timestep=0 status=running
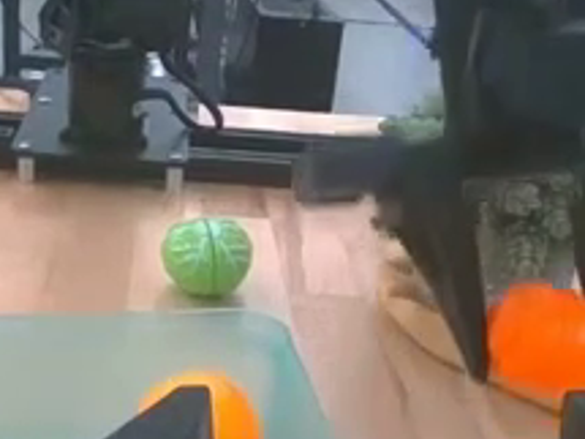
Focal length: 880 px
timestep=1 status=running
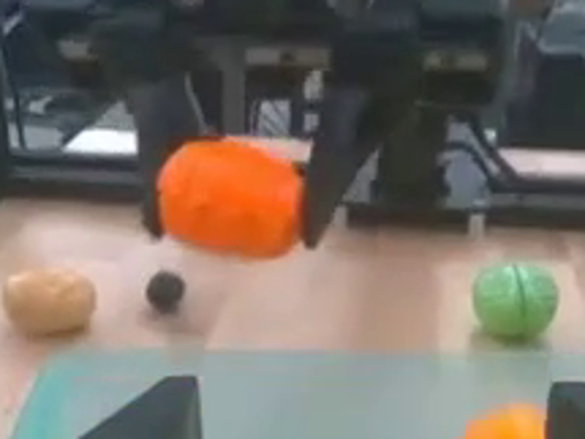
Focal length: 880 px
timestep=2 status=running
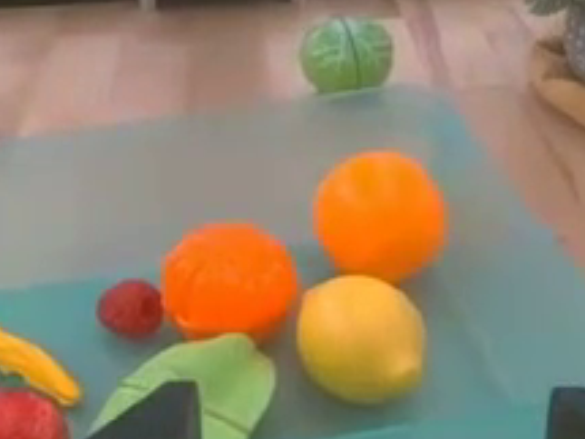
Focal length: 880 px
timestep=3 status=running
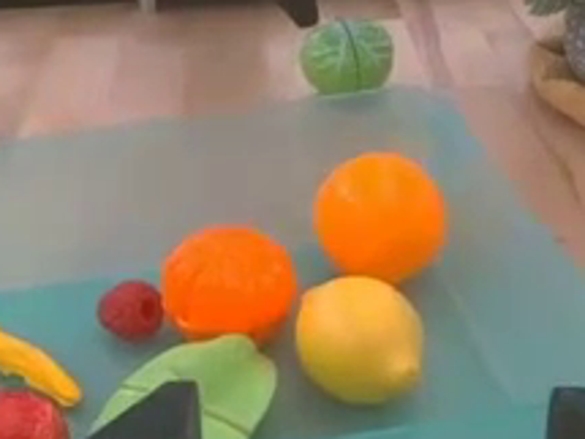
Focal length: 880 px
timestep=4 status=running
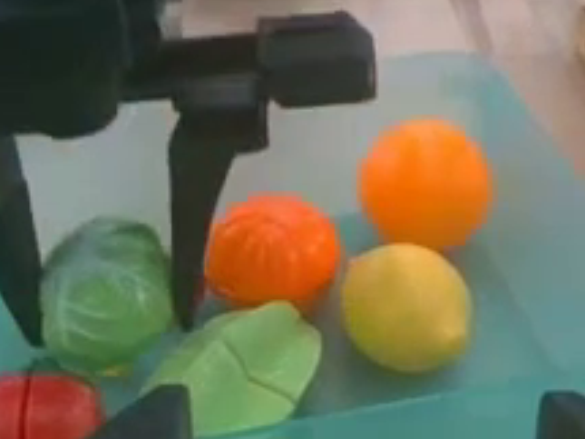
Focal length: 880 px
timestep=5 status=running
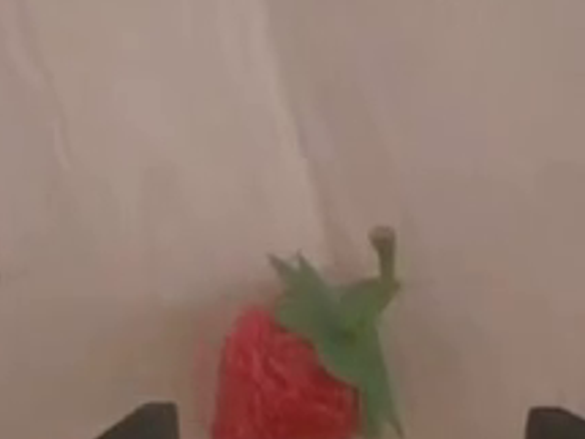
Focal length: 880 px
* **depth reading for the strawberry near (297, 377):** 156 mm
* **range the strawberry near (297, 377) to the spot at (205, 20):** 77 mm
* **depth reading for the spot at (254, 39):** 185 mm
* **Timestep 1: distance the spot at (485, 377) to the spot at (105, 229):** 384 mm
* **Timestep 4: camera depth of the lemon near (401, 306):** 293 mm
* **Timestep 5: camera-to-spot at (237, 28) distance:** 185 mm
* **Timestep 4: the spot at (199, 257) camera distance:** 287 mm
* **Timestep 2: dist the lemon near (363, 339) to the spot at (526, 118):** 241 mm
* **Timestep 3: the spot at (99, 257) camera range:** 380 mm
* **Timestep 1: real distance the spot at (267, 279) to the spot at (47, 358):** 168 mm
